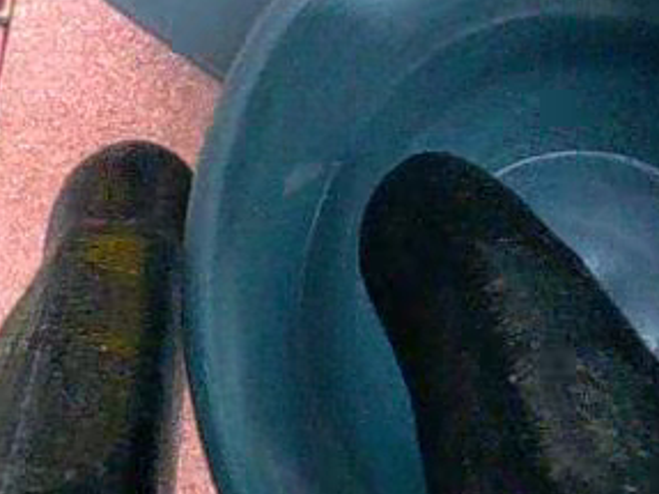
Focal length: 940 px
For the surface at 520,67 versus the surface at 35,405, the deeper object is the surface at 520,67.
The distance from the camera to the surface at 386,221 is 3.8 inches.
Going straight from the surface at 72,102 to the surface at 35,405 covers 5.2 inches.
